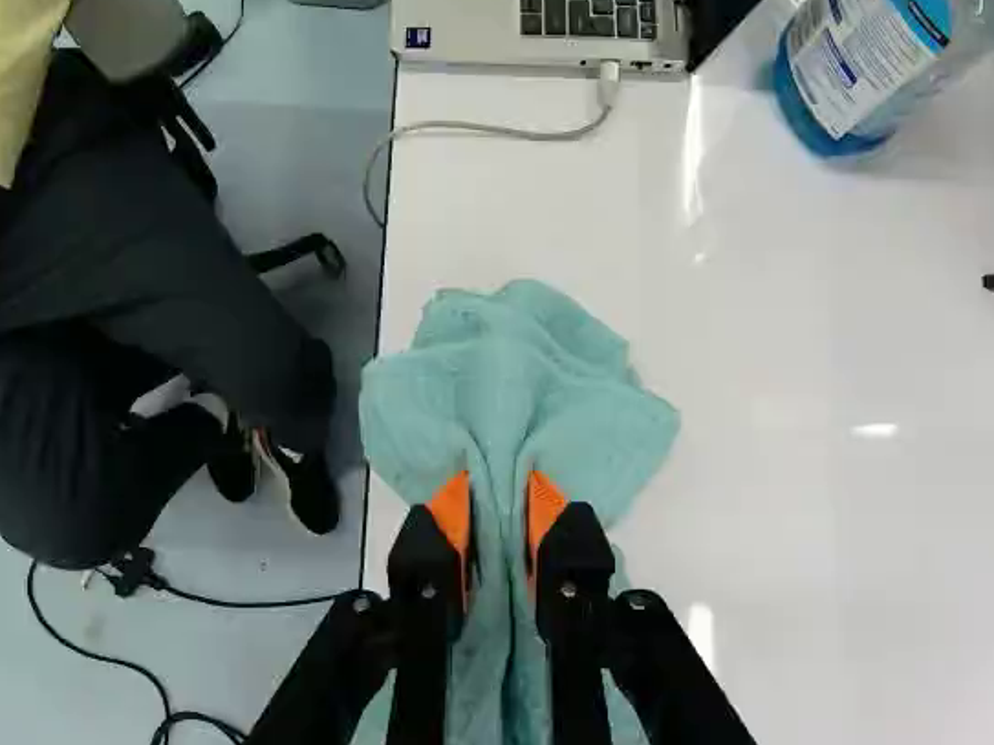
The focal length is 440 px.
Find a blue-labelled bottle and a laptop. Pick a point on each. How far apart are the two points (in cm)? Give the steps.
Blue-labelled bottle: at (892, 26), depth: about 24.0 cm
Laptop: at (648, 13), depth: about 32.2 cm
Gap across the image: about 13.7 cm
Depth gap = 32.2 - 24.0 = 8.2 cm
Total distance = sqrt(gap across the image^2 + depth gap^2) = sqrt(13.7^2 + 8.2^2) = 16.0 cm
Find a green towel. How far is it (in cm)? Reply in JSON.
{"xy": [515, 383], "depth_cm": 18.1}
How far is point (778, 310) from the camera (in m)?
0.310
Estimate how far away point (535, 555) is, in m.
0.132
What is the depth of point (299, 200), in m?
1.120
